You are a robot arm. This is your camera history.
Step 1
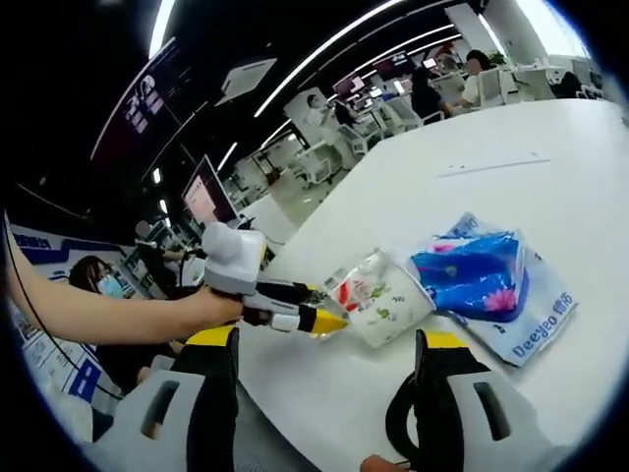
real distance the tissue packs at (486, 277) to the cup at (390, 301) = 0.112 m
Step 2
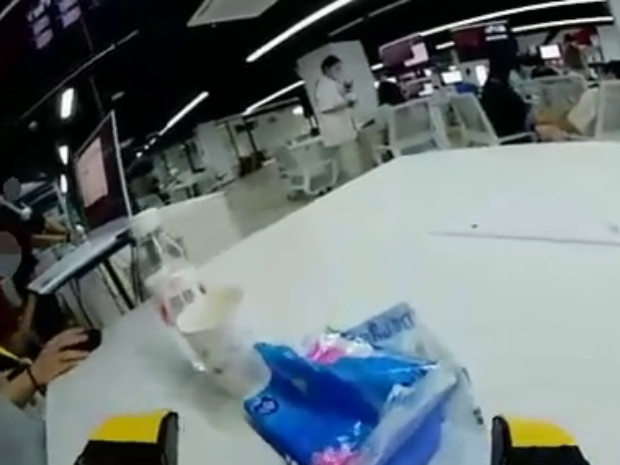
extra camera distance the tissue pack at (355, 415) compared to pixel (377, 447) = 0.030 m
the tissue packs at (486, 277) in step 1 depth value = 0.168 m
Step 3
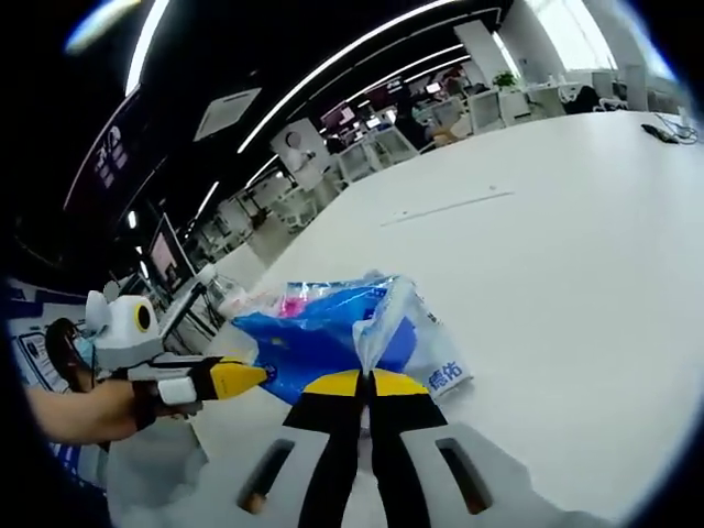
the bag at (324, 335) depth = 0.135 m
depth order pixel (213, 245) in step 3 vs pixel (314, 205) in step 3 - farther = pixel (213, 245) in step 3
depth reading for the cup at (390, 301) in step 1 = 0.195 m
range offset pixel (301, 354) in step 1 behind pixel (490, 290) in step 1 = 0.123 m
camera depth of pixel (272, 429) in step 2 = 0.218 m
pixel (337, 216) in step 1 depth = 0.600 m
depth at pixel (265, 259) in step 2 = 0.616 m
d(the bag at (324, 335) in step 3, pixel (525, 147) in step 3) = 0.664 m
